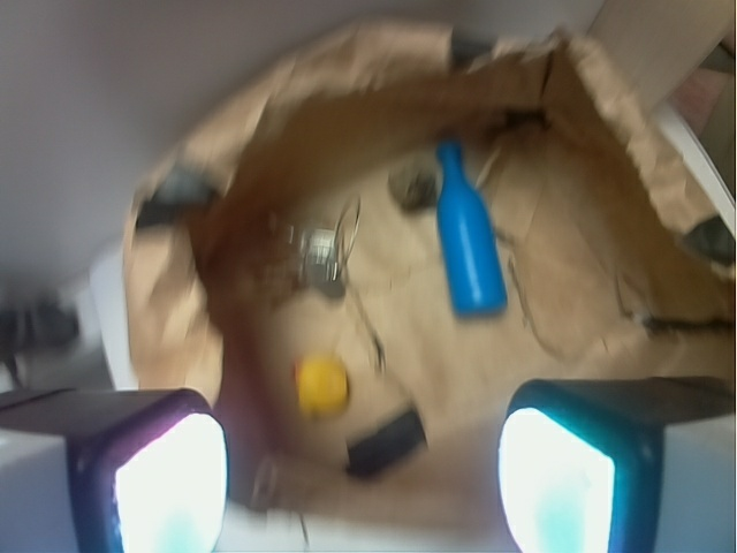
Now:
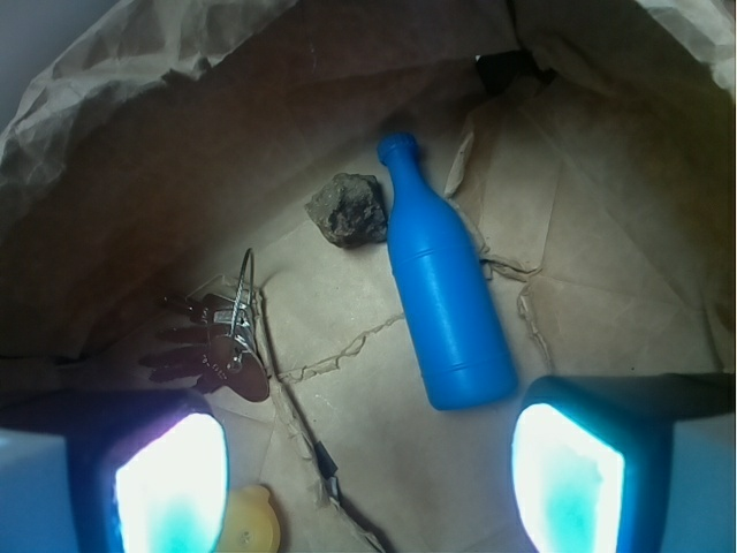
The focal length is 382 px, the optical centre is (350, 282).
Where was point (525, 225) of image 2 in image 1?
[519, 214]
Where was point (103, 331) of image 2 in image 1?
[219, 244]
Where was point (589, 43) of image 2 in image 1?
[577, 119]
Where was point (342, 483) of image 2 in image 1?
[388, 361]
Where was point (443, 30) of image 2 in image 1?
[503, 95]
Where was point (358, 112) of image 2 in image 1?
[425, 123]
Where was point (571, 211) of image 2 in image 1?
[547, 209]
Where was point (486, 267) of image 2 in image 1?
[492, 236]
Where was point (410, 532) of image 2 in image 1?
[428, 393]
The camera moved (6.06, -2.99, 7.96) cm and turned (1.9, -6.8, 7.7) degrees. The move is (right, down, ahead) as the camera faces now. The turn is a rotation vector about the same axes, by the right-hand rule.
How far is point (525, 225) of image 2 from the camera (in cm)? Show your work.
In image 1: (519, 214)
Lens distortion: small
Corrected for the turn = (519, 214) rotated by (-1.9, 6.8, -7.7) degrees = (564, 197)
Disparity in x = 564 - 525 = 39 px
Pixels from centre = 564 - 350 = 214 px
Depth = (focal length · move right - pixels from centre · move ahead) / disparity = (382 · 6.06 - 214 · 7.96) / 39 = (2314.92 - 1703.44) / 39 = 611.48 / 39 = 15.7 cm
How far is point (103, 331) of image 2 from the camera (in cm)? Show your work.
In image 1: (219, 244)
Lens distortion: too large to triangulate
Depth ≈ 17.6 cm
